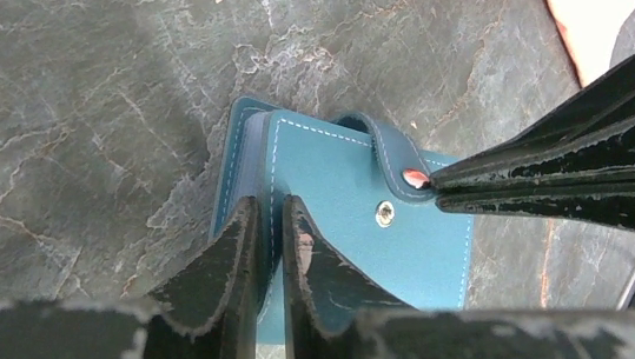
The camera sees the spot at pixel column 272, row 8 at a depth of 0.18 m.
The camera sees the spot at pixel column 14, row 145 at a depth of 0.12 m.
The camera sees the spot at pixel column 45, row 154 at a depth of 0.13 m.
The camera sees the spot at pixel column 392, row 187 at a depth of 0.16 m.
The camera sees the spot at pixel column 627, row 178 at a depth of 0.13 m.
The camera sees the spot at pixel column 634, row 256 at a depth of 0.42 m.
